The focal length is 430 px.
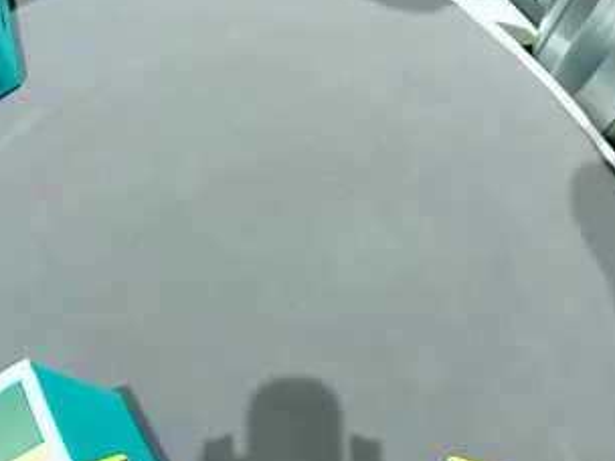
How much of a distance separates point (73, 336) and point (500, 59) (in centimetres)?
60.0

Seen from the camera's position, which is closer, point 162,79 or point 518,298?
point 518,298

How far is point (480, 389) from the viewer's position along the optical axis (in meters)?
0.313

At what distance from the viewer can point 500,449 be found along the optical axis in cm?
29.1

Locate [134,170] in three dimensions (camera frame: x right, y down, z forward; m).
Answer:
(-0.159, -0.060, 0.374)

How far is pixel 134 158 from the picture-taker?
0.381m

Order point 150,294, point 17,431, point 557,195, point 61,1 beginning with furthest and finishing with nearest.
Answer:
1. point 61,1
2. point 557,195
3. point 150,294
4. point 17,431

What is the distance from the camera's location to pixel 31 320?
301 millimetres

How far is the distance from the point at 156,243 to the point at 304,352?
152mm

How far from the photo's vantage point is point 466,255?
0.368 m

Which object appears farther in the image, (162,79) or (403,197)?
(162,79)

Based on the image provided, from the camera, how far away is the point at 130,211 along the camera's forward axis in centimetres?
35.5

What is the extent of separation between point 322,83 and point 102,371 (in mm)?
353

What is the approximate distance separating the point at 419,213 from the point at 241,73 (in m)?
0.240

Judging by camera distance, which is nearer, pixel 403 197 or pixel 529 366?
pixel 529 366

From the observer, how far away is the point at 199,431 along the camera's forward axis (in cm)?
27.9

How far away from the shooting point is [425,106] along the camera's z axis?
0.450m

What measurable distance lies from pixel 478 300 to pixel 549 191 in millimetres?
175

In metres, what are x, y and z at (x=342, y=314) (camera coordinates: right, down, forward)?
(0.028, 0.065, 0.331)

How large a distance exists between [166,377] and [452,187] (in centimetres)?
30.8

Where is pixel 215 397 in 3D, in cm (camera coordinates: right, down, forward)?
(-6.8, 12.1, 29.2)

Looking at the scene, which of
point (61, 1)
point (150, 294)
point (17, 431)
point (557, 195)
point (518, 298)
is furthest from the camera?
point (61, 1)

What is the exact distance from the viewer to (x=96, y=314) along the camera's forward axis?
310 millimetres
